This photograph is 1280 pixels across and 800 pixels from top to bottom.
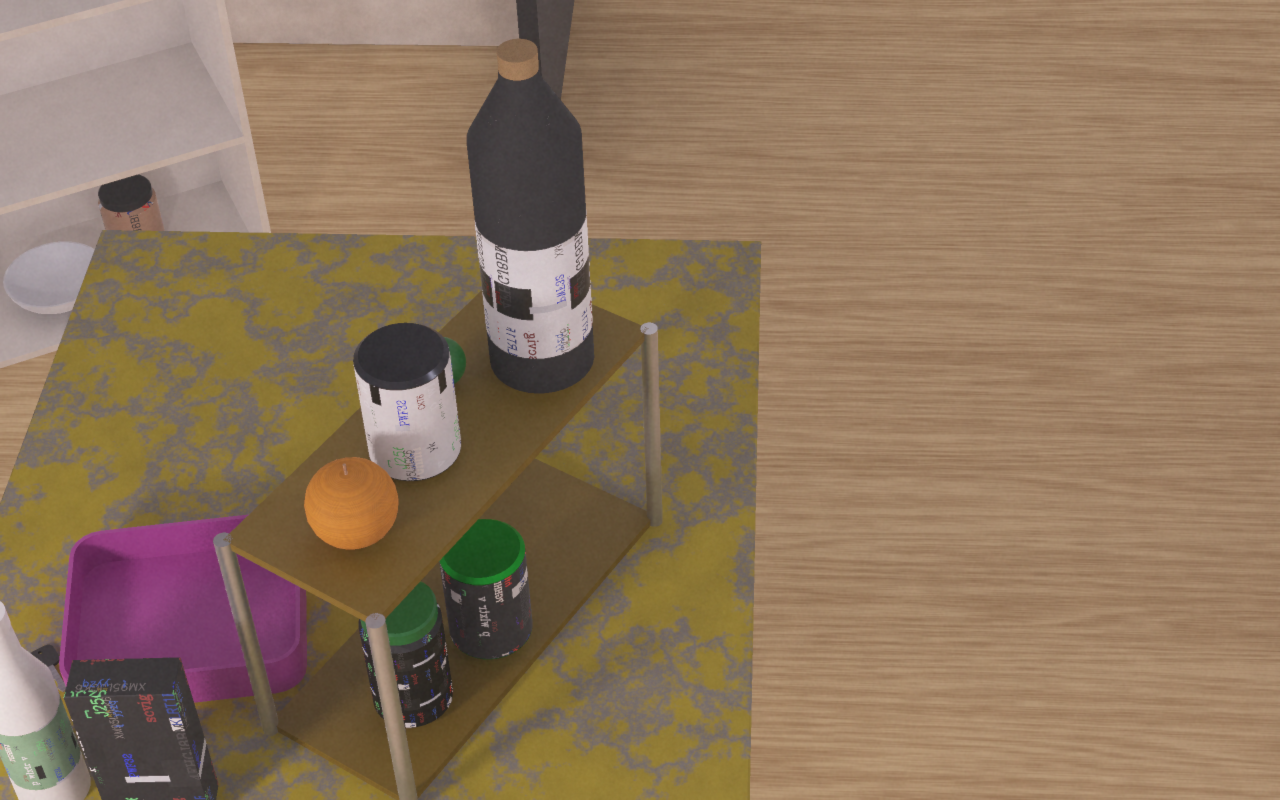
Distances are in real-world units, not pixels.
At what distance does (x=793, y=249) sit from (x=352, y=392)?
1257 millimetres

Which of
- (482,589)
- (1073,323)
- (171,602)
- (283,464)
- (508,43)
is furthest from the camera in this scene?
(1073,323)

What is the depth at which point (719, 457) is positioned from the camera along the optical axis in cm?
196.2

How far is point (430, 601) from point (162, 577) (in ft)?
1.094

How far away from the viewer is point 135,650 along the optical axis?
180.9 centimetres

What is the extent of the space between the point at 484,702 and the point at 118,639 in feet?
1.122

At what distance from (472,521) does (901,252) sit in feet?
5.506

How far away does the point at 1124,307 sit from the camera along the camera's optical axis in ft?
9.988

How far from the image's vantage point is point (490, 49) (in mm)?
3552

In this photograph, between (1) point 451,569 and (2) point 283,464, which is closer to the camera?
(1) point 451,569

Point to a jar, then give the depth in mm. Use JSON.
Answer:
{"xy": [415, 658], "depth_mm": 1666}

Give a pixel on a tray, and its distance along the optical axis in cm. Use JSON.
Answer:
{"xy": [179, 607], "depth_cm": 184.3}

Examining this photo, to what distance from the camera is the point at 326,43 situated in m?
3.570

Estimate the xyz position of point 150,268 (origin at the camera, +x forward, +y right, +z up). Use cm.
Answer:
(217.9, -52.4, 14.1)

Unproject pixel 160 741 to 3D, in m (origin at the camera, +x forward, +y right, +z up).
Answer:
(1.603, -0.378, -0.269)

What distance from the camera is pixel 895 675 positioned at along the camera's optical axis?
2.573 metres

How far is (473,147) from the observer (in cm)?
153.0

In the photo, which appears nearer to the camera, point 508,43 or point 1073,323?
point 508,43

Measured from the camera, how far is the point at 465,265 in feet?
7.118
